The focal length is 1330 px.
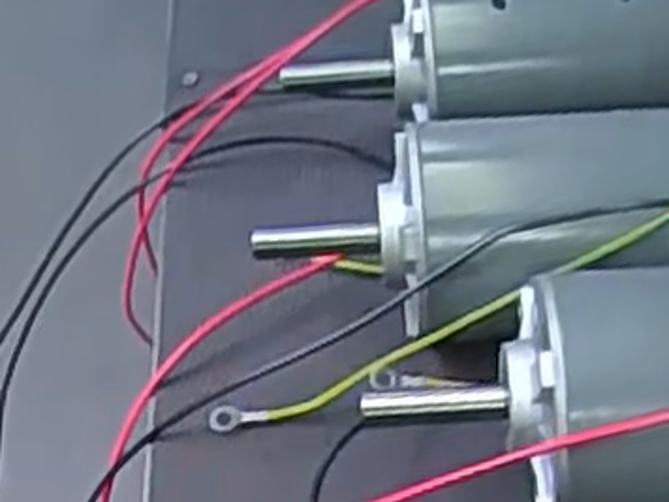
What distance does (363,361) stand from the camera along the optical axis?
1.548 feet

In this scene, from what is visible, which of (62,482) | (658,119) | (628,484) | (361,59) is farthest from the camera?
(62,482)

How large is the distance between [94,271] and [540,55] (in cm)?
23.1

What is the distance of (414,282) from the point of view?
459mm

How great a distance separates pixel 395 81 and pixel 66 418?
256 mm

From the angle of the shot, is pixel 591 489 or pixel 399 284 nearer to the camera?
pixel 591 489

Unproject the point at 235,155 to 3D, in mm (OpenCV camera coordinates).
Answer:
(-42, -41, 583)

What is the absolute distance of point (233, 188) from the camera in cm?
58.8

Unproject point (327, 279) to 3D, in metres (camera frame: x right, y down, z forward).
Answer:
(-0.002, 0.011, 0.518)

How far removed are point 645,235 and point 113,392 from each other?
31.7 centimetres

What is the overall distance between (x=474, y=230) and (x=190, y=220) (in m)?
0.171

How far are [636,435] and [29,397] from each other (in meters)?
0.367

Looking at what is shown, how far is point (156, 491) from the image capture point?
49.9cm

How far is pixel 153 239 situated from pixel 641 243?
0.251 m

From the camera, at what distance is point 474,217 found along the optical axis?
18.49 inches

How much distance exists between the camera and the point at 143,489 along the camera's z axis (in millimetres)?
508

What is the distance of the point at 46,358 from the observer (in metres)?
0.656

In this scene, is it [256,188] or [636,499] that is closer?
[636,499]

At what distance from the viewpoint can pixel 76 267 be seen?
0.631 metres

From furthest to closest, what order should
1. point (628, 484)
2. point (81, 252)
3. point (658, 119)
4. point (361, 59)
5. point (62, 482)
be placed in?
1. point (62, 482)
2. point (81, 252)
3. point (361, 59)
4. point (658, 119)
5. point (628, 484)

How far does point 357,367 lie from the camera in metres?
0.472

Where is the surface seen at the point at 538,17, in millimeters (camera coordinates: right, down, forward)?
(80, -92, 525)

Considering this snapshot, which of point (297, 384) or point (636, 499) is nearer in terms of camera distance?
point (636, 499)
